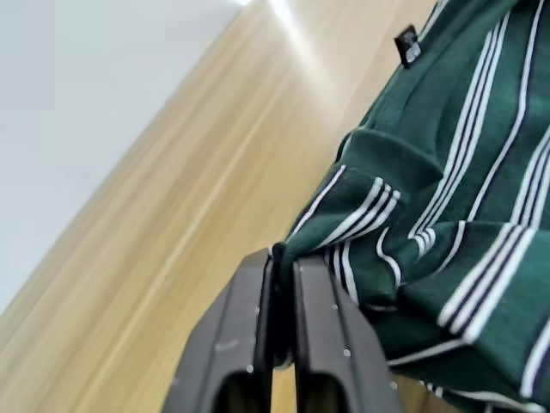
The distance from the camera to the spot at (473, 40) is twelve centimetres.
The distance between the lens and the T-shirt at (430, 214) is ten centimetres.
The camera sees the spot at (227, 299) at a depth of six centimetres.
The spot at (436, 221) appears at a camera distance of ten centimetres.
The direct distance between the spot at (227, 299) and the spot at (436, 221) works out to eight centimetres.
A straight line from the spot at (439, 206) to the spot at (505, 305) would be four centimetres long.
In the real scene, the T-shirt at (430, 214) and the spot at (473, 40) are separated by nine centimetres, point to point.
